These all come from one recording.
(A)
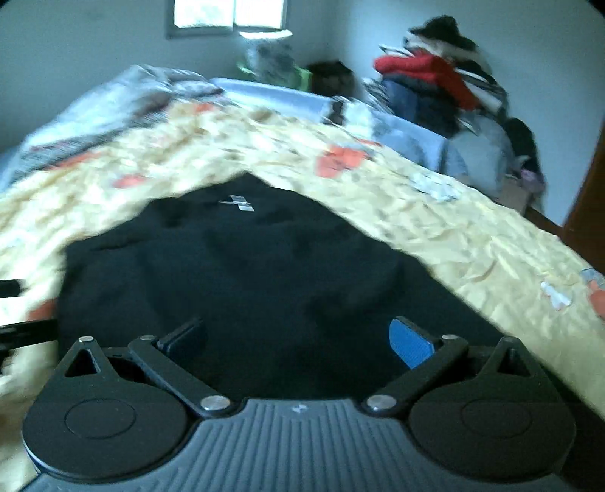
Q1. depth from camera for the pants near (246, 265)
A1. Roughly 27.5 cm.

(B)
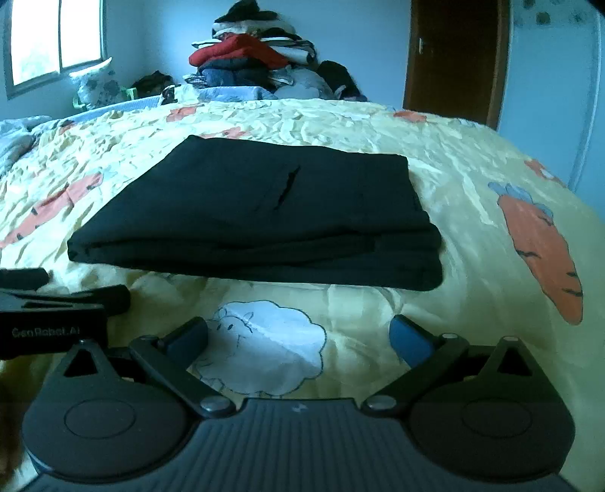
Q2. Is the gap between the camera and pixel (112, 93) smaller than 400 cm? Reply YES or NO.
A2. YES.

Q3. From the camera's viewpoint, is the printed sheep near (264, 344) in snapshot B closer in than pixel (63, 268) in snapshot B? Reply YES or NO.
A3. YES.

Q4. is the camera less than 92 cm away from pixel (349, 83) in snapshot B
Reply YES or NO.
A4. NO.

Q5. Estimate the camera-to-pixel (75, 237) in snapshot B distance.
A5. Roughly 17.6 cm.

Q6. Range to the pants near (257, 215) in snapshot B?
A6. Roughly 19.0 cm.

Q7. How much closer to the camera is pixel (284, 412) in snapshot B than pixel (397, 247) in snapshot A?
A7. 28.1 cm.

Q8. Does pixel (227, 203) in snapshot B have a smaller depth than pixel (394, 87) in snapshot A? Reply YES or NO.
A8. YES.

